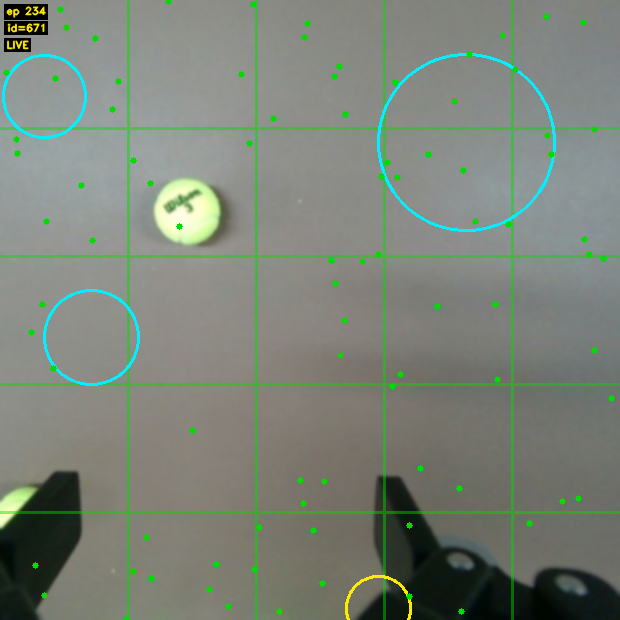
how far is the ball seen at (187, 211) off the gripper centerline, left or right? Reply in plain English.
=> The side offset from the fingertips to the ball seen at (187, 211) works out to 2.5in left.
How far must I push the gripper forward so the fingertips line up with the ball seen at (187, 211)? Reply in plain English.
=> Looking down the gripper's axis, the fingertips are behind the ball seen at (187, 211) by 14.0in.
